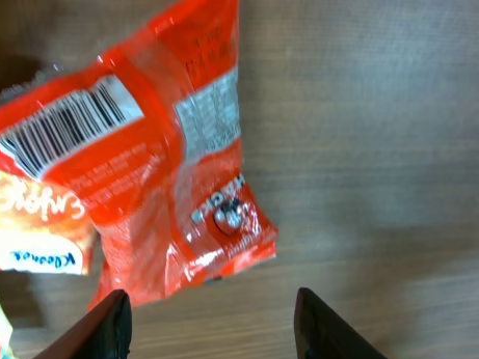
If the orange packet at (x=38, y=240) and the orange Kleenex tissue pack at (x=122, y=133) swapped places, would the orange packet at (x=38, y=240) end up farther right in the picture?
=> yes
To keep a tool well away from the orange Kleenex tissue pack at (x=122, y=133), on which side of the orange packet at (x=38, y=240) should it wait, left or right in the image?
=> left
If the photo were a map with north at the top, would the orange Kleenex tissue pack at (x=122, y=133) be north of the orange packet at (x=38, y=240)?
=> yes
